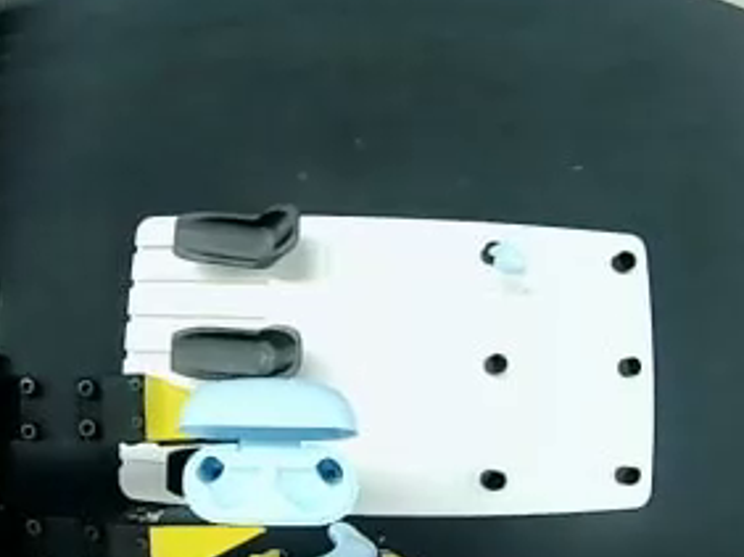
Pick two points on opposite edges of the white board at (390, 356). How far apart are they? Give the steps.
Real size ≈ 15.7 cm
Edges: (385, 514), (395, 221)
Size in pixels = √((395 - 385)² + (514 - 221)²) = 293 px
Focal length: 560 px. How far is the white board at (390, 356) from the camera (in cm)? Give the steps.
Distance from the camera = focal length · real size / size in pixels = 560 · 15.7 / 293 = 30.0 cm
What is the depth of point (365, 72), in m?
0.32
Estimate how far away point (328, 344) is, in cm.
29.1
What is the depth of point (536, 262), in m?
0.29
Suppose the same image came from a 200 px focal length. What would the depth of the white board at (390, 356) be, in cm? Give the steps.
Distance from the camera = focal length · real size / size in pixels = 200 · 15.7 / 293 = 10.7 cm
